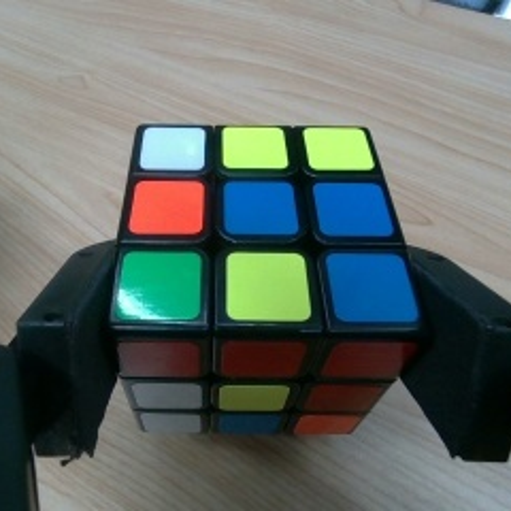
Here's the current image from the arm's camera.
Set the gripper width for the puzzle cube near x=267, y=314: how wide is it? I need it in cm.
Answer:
4.8
